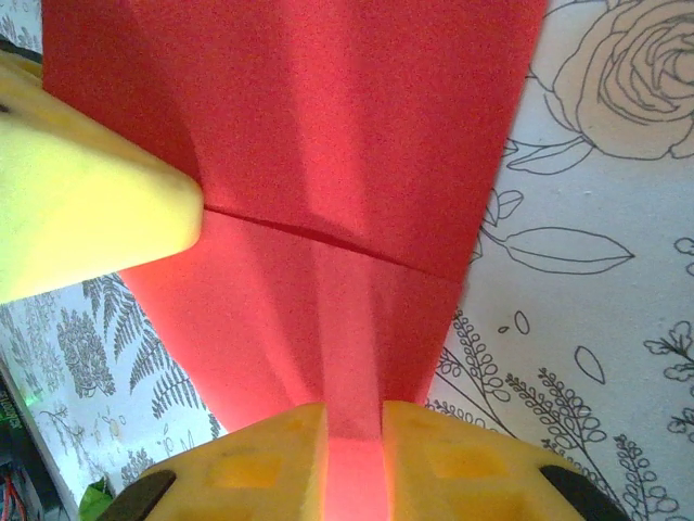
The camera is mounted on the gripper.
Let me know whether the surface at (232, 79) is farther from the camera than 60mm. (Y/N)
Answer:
Y
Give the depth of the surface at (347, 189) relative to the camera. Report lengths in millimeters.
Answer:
91mm
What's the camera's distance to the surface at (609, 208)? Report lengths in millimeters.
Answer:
70mm
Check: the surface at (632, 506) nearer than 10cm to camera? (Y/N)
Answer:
Y
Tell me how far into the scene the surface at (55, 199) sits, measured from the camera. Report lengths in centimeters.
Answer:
7.4cm
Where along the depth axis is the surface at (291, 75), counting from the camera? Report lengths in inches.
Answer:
3.5in
